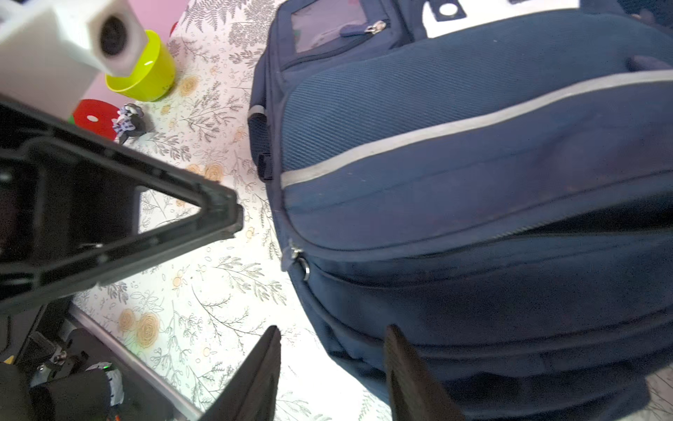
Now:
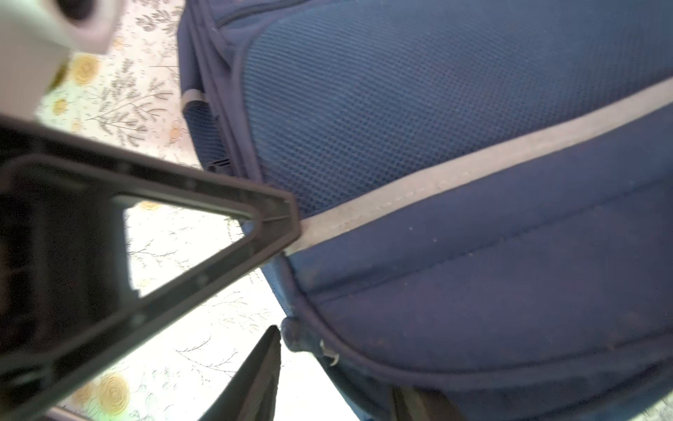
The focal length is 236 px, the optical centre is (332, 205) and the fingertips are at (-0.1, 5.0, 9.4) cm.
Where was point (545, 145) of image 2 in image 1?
[460, 127]
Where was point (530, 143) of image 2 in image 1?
[449, 127]
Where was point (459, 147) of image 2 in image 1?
[397, 132]
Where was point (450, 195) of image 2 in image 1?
[383, 155]
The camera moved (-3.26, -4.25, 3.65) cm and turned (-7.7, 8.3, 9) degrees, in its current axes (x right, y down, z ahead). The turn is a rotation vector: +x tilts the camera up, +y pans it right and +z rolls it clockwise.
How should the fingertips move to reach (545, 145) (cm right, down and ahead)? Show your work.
Same point in image 1: (460, 127)
Lens distortion: small
With the camera's turn undone = (460, 127) rotated by (7.7, -8.3, -9) degrees = (409, 79)
Parallax in x = 409 - 545 = -136 px
Pixels from centre = 409 - 332 = 77 px
Depth = (focal length × move right - pixels from centre × move ahead) / parallax = (236 × (-3.26) - 77 × 3.65) / (-136) = (-769.36 - 281.05) / (-136) = -1050.41 / (-136) = 7.7 cm
Right of the camera ≈ 7.0 cm
Down from the camera ≈ -1.8 cm
Offset = (right, down, depth) - fingertips = (7.0, -1.8, 7.7) - (-0.1, 5.0, 9.4) = (7.1, -6.8, -1.7) cm
Between the fingers? no
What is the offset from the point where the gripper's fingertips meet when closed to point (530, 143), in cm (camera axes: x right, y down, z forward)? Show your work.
Same point in image 1: (449, 127)
Lens distortion: small
With the camera's turn undone = (449, 127) rotated by (7.7, -8.3, -9) degrees = (399, 80)
Parallax in x = 399 - 530 = -131 px
Pixels from centre = 399 - 332 = 67 px
Depth = (focal length × move right - pixels from centre × move ahead) / parallax = (236 × (-3.26) - 67 × 3.65) / (-131) = (-769.36 - 244.55) / (-131) = -1013.91 / (-131) = 7.7 cm
Right of the camera = (x - centre x) × depth / focal length = (530 - 332) × 7.7 / 236 = 6.5 cm
Down from the camera = (y - centre y) × depth / focal length = (143 - 205) × 7.7 / 236 = -2.0 cm
Offset = (right, down, depth) - fingertips = (6.5, -2.0, 7.7) - (-0.1, 5.0, 9.4) = (6.6, -7.0, -1.7) cm
Between the fingers? no
